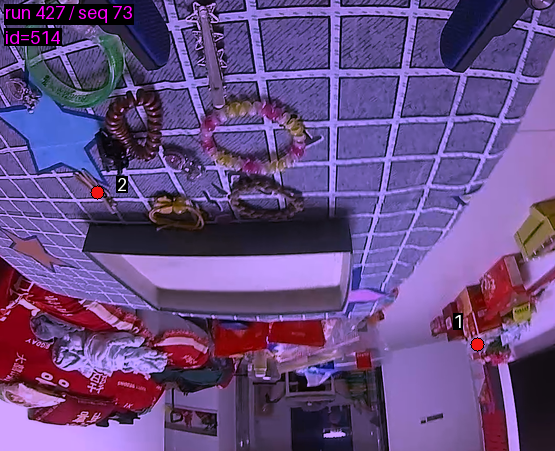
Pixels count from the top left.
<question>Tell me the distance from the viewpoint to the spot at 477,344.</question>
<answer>Roughly 221.7 centimeters from the viewpoint.</answer>
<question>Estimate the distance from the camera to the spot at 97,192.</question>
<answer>27.6 centimeters or so.</answer>
